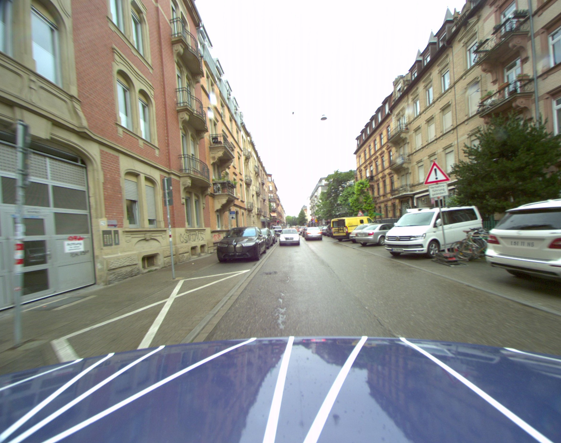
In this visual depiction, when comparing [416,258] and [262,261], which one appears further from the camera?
[262,261]

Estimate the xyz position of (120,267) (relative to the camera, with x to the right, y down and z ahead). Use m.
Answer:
(-5.11, 1.48, 7.19)

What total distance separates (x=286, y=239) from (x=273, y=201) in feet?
204

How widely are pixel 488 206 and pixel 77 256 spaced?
17.8m

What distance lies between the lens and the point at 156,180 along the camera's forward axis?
9.77 metres

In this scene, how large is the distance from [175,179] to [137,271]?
4934mm

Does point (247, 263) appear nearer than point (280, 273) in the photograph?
No

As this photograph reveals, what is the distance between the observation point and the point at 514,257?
4.14 metres

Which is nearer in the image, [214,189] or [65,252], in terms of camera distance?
[65,252]

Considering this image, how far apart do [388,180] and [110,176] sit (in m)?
31.6

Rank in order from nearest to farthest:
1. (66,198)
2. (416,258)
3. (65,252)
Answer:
(65,252), (66,198), (416,258)

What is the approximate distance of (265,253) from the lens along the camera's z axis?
13.3 meters

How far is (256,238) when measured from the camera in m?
11.1

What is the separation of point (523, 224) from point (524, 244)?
28.3 inches

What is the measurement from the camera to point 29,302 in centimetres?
509

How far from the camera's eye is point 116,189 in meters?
7.55

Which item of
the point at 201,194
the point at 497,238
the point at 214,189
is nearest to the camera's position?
the point at 497,238

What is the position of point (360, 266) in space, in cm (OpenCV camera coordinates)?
(318, 177, 824)

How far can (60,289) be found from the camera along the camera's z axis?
5742 millimetres

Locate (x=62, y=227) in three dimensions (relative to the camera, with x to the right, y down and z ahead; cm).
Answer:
(-576, 17, 607)

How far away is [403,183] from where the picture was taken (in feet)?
86.8

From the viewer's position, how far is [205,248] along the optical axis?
45.3ft

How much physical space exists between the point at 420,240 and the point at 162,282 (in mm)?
9171
